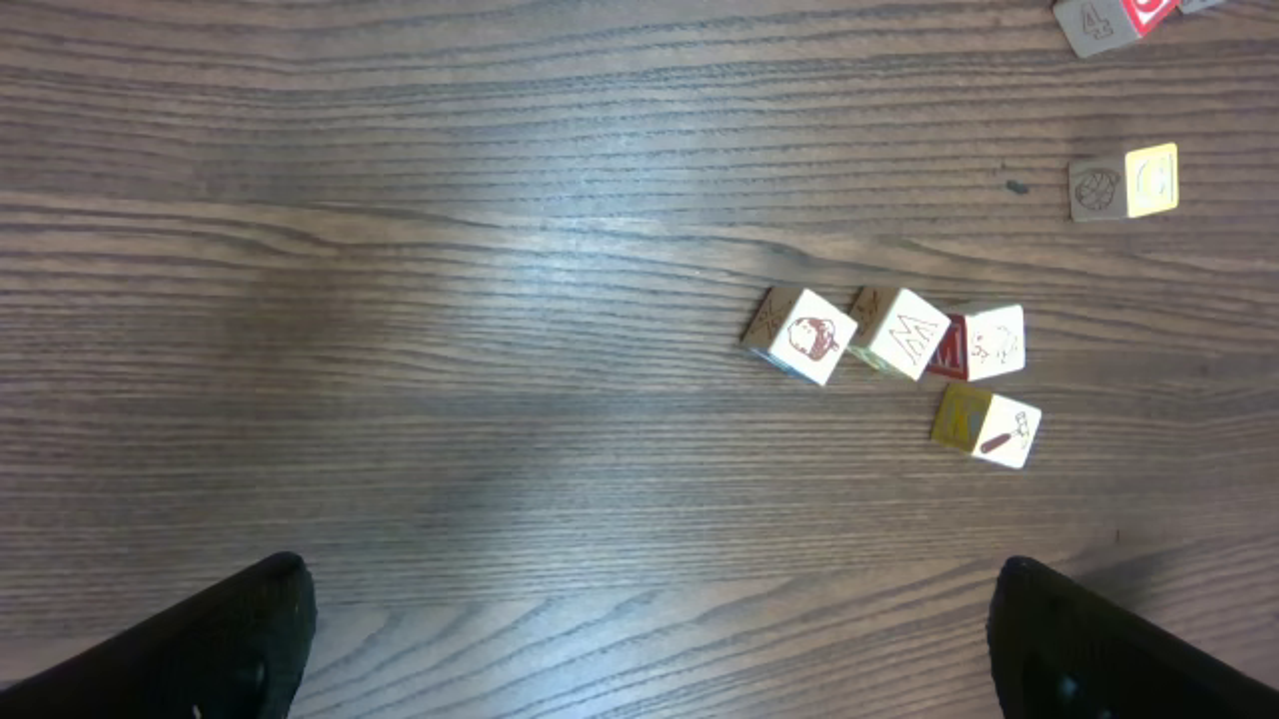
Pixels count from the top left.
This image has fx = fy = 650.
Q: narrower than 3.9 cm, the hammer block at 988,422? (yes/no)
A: Yes
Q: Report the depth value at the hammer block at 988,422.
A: 0.292 m
